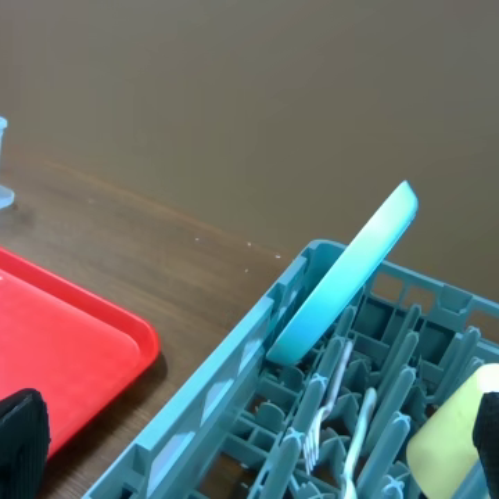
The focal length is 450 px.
What gripper opening do I need for the small light blue bowl? Report lengths in centimeters.
2.3
How much distance separates the camera from the small light blue bowl? Report lengths in centimeters.
29.5
How long is the small light blue bowl at its longest point? Report lengths in centimeters.
15.8
